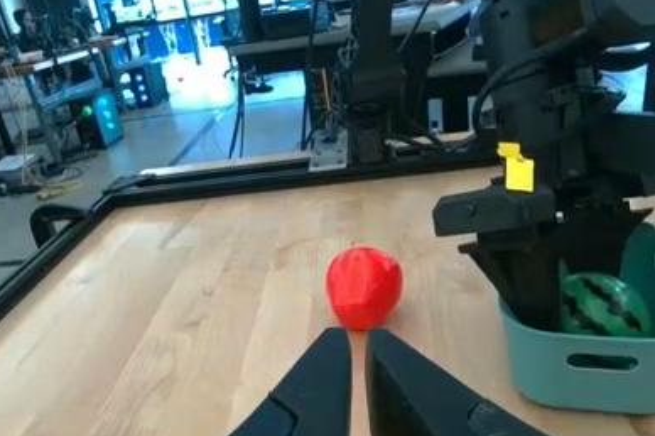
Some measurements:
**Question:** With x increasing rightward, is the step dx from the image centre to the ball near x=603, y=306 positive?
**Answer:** Yes.

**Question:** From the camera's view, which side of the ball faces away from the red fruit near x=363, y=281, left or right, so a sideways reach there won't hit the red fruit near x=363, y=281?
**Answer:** Right.

